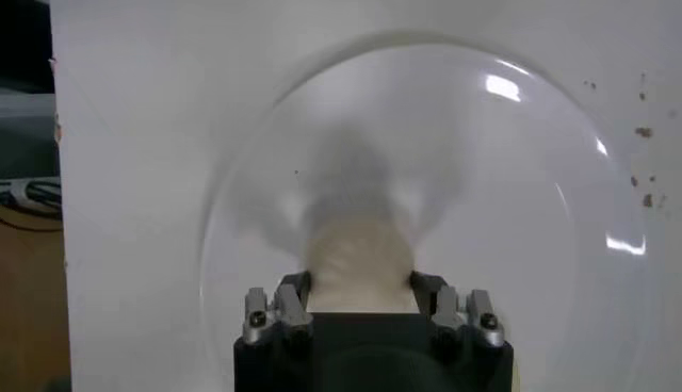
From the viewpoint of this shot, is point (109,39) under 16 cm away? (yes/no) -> no
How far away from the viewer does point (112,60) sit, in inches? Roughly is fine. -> The camera is 9 in from point (112,60).
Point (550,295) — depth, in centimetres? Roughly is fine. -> 28 cm, roughly.
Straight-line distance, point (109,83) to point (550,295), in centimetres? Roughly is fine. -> Around 37 cm.
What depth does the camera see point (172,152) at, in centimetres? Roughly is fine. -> Point (172,152) sits about 25 cm away.
